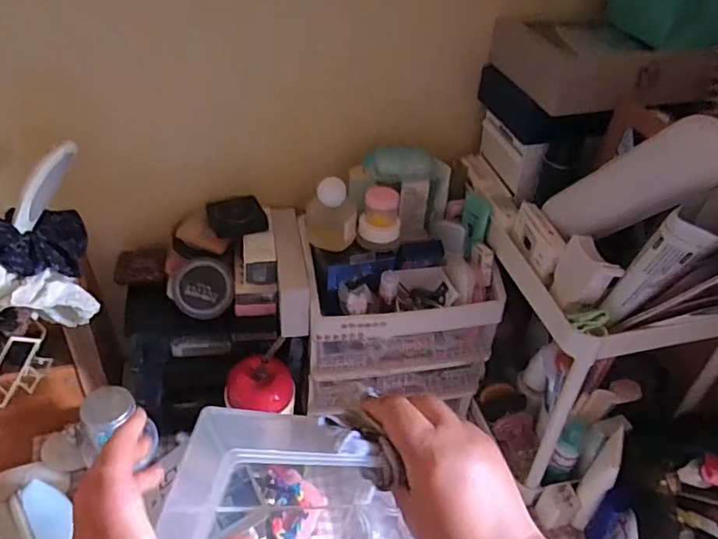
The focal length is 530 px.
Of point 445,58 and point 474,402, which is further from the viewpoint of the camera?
point 474,402

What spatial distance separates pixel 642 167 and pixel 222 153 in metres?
0.496

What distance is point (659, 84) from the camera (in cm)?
53.0

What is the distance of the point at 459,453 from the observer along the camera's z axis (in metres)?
0.307

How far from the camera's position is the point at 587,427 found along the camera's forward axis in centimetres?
63.0

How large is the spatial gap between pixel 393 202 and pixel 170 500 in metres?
0.379

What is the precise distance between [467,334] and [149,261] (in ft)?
1.338

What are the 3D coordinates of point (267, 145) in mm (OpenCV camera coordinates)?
(-122, -165, 699)

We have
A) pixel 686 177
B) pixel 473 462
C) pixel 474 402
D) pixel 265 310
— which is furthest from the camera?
pixel 474 402

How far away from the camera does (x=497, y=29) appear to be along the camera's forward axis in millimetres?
628

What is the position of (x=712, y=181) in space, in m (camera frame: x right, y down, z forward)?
(0.281, -0.070, 0.419)

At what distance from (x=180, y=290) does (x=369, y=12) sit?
400mm

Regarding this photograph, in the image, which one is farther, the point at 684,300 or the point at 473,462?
the point at 684,300

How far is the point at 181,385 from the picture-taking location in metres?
0.703

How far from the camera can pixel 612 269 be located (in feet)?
1.566

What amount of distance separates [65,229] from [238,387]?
25.2 centimetres

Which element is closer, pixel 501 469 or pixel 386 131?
pixel 501 469

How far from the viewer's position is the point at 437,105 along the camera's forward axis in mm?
671

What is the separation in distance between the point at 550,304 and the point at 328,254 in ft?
0.804

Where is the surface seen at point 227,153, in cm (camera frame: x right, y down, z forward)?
(-17.5, -15.5, 70.0)

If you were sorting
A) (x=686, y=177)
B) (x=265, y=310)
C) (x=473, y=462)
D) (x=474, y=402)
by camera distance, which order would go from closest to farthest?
1. (x=473, y=462)
2. (x=686, y=177)
3. (x=265, y=310)
4. (x=474, y=402)

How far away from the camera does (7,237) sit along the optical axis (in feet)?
1.622

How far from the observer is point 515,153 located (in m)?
0.611
